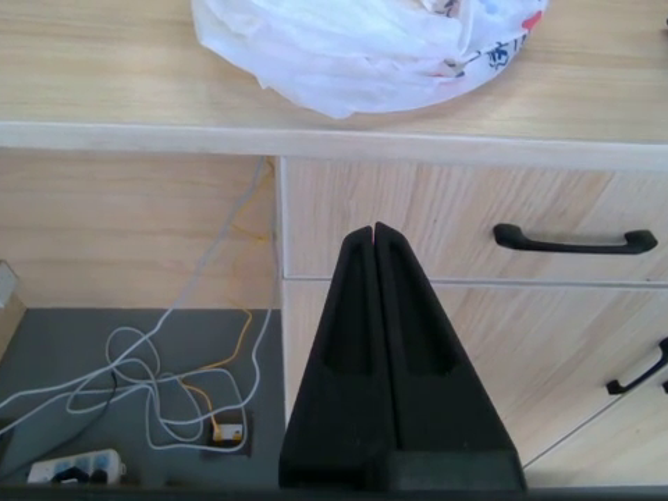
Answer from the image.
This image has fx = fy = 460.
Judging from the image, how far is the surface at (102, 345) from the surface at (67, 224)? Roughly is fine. 34 centimeters.
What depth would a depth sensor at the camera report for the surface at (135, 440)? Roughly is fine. 103 centimeters.
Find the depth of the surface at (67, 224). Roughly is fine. 99 centimeters.
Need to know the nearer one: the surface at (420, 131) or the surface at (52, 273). The surface at (420, 131).
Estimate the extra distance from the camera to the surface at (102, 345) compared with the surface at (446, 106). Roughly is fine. 86 centimeters.
